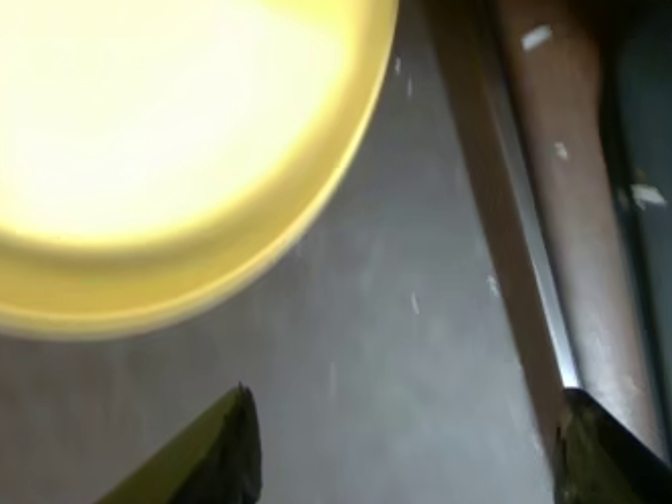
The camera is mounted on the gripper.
[request] how far till the fingertips are even with the plate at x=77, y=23
In cm, please. Answer in a sentence.
[reply] I'd say 9.7 centimetres.
[request] Would lining up on the plate mean heading right? Return a boolean.
[reply] false
